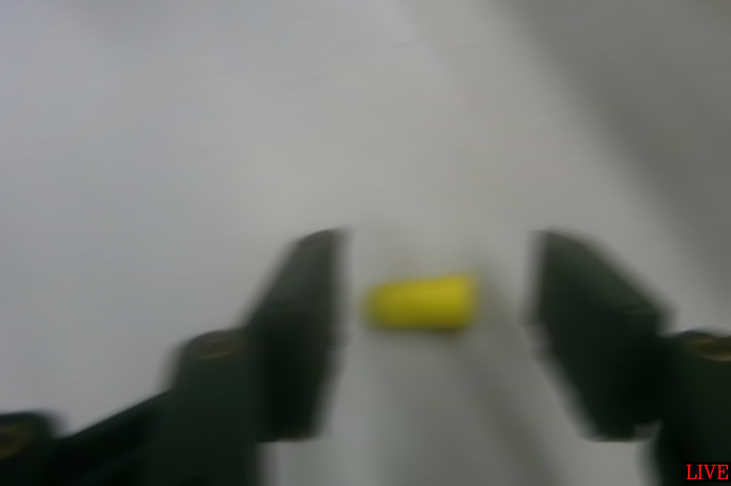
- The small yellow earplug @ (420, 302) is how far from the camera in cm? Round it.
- About 11 centimeters.
